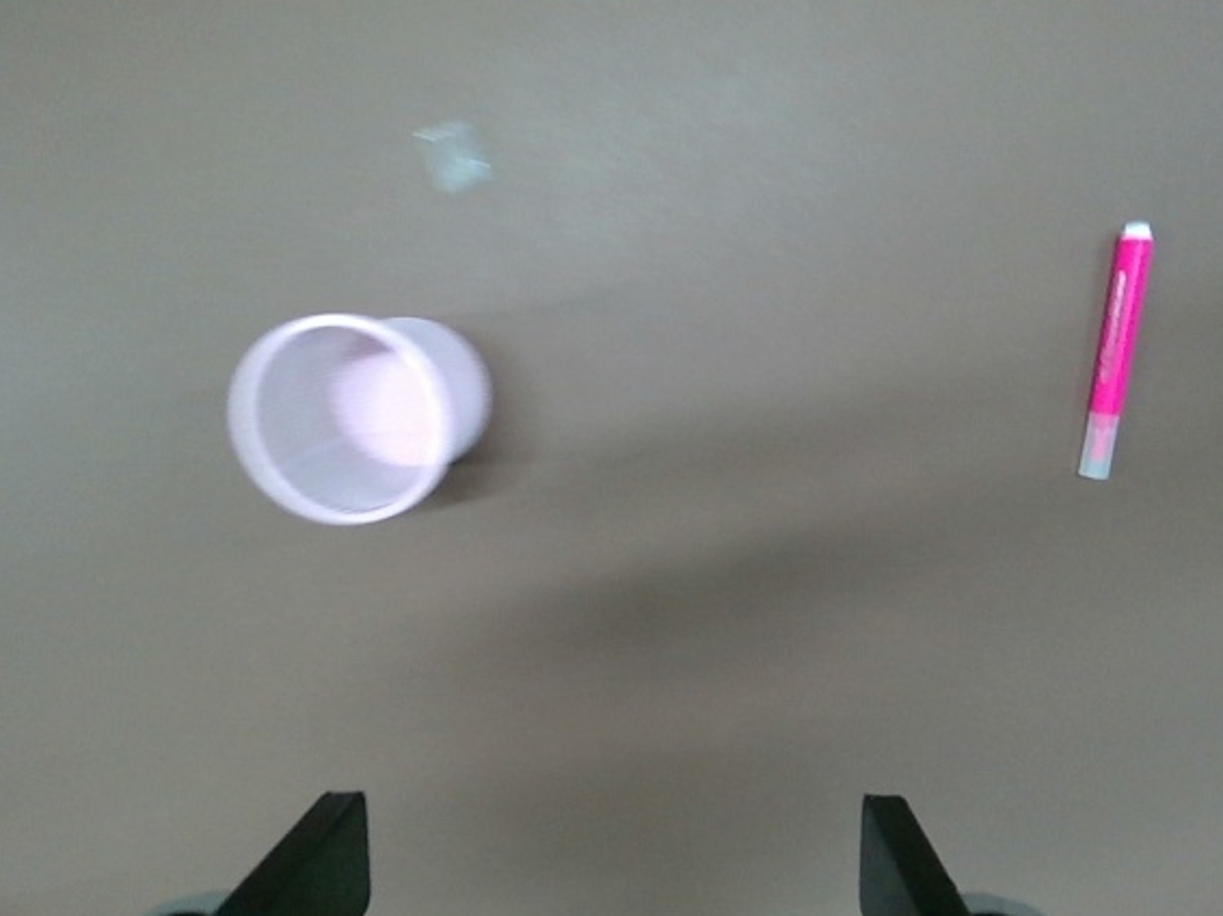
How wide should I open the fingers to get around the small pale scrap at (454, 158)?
1.0 inches.

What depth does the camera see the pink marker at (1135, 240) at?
16.4 inches.

